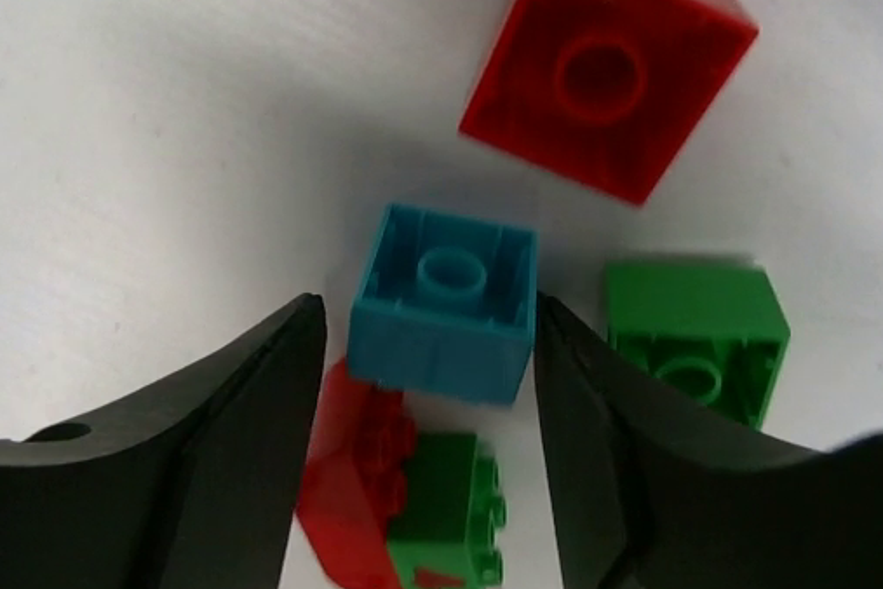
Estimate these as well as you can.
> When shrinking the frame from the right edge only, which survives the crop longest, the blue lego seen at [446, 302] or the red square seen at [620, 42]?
The blue lego
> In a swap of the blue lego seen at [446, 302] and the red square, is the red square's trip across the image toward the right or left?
Left
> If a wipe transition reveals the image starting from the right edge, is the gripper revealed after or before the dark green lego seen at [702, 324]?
After
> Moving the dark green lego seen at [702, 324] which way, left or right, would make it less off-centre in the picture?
Left
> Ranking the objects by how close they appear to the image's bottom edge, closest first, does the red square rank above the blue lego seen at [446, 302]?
No
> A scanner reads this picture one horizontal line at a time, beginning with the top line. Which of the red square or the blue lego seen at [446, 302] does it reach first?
The red square
